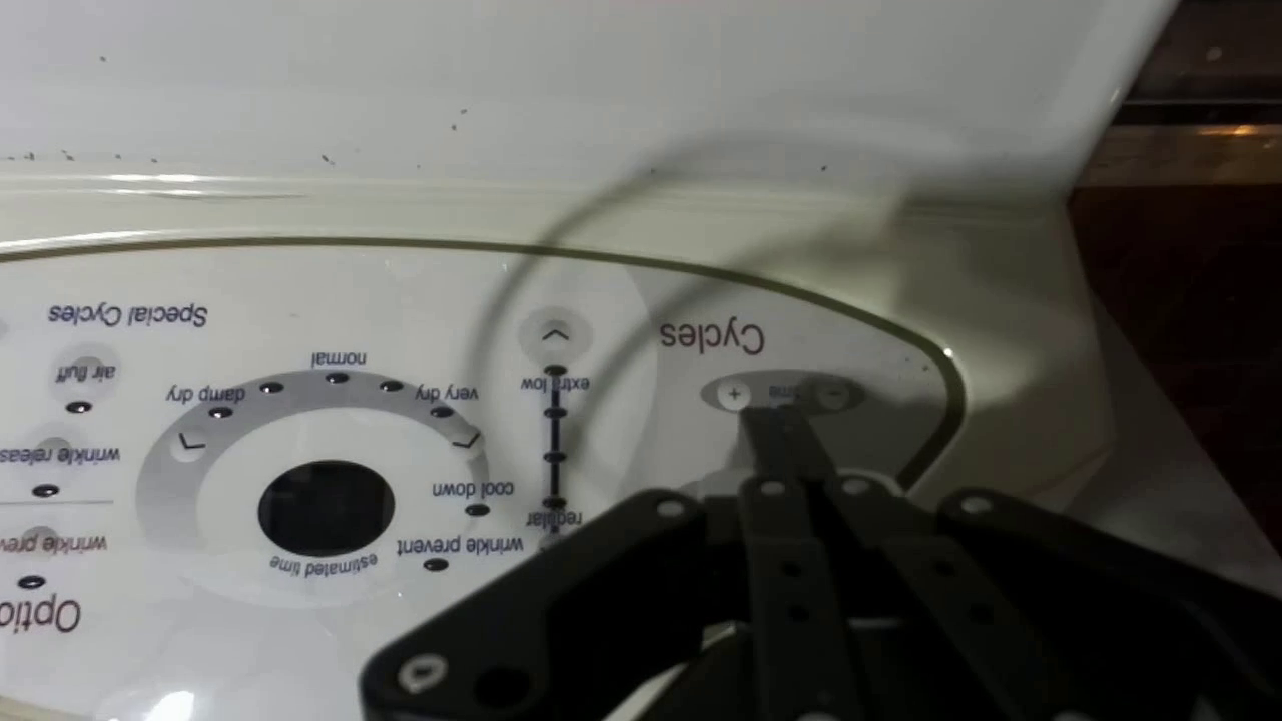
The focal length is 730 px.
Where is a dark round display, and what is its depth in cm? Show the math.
Position in the image: (327, 507)
Edge pixels: (258, 508), (394, 508)
Apparent size = 394 − 258 = 136 px
Physical size ≈ 3.5 cm
Distance = focal length × physical size ÷ apparent size = 730 × 3.5 ÷ 136 = 18.8 cm
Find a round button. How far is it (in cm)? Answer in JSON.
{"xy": [732, 389], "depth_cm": 21.3}
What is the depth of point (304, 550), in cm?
19.1
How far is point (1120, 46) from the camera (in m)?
0.212
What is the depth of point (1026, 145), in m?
0.235
